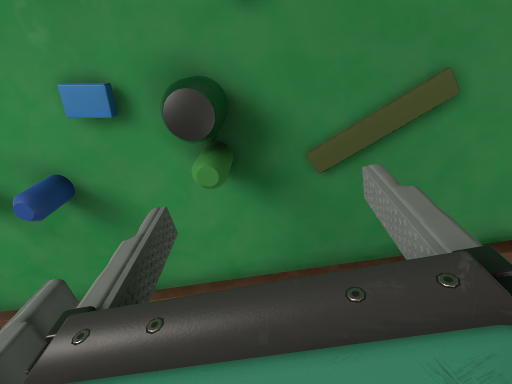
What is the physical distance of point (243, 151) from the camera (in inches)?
14.51

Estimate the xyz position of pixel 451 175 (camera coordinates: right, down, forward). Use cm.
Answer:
(25.2, -2.1, 37.1)

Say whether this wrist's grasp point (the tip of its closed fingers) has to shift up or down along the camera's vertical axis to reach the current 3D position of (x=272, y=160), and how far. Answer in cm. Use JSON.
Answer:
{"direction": "up", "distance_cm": 4.6}

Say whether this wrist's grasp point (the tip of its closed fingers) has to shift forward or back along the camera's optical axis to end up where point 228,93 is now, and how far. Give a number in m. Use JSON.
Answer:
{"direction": "forward", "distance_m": 0.173}

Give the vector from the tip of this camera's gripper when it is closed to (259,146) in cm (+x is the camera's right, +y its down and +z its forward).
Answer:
(0.0, -6.3, 20.0)

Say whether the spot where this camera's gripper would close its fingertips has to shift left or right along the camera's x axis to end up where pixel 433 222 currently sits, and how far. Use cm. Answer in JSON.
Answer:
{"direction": "right", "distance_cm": 5.8}

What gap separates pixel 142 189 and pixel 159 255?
10.98 inches

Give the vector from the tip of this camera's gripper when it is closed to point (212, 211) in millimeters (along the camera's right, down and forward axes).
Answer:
(-67, 22, 245)

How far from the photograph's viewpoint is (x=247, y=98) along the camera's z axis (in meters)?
0.340

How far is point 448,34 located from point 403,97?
73 millimetres

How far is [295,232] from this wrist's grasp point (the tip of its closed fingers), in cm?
26.6

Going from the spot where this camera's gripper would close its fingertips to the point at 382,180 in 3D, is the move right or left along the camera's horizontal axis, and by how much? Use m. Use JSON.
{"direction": "right", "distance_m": 0.055}

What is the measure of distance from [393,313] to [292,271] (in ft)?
1.313

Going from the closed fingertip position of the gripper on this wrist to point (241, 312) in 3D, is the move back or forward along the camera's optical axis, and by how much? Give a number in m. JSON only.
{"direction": "back", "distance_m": 0.094}

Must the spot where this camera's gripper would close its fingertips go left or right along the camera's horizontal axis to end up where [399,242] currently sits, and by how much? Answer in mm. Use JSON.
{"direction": "right", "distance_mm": 55}

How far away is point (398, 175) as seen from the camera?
0.374 metres

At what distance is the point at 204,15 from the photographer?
304 mm

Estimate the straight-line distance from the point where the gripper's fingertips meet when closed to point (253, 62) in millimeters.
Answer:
218

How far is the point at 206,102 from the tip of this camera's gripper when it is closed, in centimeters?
16.6

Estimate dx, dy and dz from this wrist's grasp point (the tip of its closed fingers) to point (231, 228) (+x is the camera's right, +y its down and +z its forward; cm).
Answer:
(-4.1, 4.8, 25.6)
